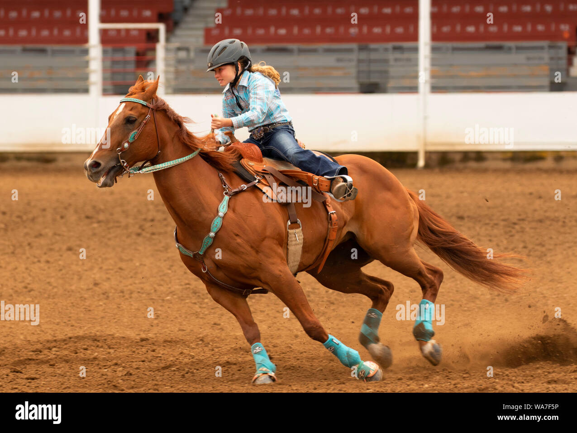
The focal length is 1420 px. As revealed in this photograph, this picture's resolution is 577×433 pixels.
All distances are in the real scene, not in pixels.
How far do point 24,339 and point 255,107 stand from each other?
372 cm

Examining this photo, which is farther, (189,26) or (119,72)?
(189,26)

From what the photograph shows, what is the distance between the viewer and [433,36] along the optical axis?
32129 millimetres

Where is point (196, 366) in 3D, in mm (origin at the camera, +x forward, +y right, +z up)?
(10241, -663, -1083)

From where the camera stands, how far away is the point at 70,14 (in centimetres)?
3578

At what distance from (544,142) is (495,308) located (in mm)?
12599

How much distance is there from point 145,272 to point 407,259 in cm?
554

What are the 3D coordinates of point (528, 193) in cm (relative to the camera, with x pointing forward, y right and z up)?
(2086, 352, 34)

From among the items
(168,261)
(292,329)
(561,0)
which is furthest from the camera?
(561,0)

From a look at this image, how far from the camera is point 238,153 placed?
9179mm

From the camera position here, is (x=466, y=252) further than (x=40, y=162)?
No

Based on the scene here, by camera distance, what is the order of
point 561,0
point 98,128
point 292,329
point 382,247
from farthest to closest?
point 561,0
point 98,128
point 292,329
point 382,247

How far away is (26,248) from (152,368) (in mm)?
7014

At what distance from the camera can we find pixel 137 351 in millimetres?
11022

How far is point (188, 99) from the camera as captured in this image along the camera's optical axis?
88.9 feet

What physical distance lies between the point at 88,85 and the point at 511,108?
8706mm

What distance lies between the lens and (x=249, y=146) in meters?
9.30

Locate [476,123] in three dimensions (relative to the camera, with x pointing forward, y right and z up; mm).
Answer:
(25535, 3378, 1665)

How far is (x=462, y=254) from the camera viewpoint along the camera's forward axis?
11.1 meters

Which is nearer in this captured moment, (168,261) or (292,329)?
(292,329)

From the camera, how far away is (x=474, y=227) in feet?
58.1

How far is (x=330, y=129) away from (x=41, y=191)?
249 inches

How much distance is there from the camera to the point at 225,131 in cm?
938
